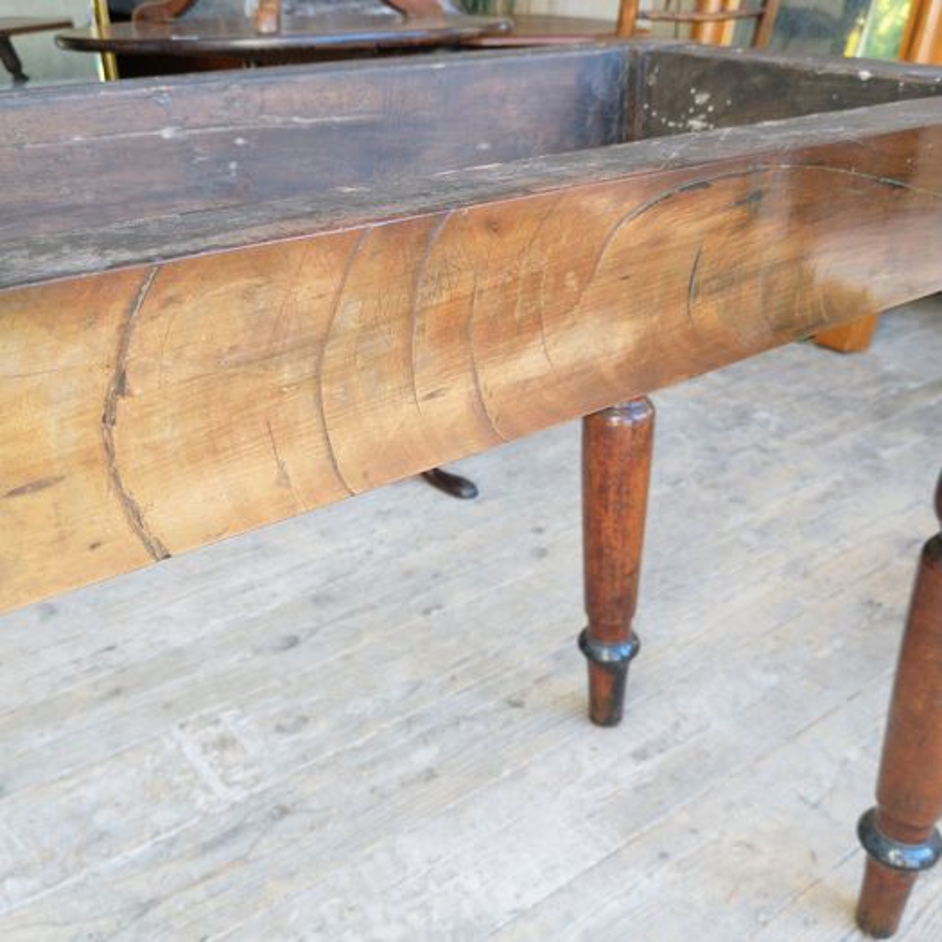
Next: the spot at (725,287) or the spot at (555,526), which is closer to the camera?
A: the spot at (555,526)
B: the spot at (725,287)
Answer: B
Which is the more faraway one, the spot at (305,377) or the wooden table located at (275,43)?
A: the wooden table located at (275,43)
B: the spot at (305,377)
Answer: A
Say whether the spot at (869,702) is located less than 1 metre from the camera that shot this.
A: No
B: Yes
Answer: A
what's the real distance the wooden table located at (275,43) to the spot at (305,377)
A: 2.73 metres
B: 1.90 metres
Answer: B
Estimate the real-world distance between the spot at (869,702) and the spot at (725,287).
A: 1.17 metres
B: 0.65 metres
Answer: A
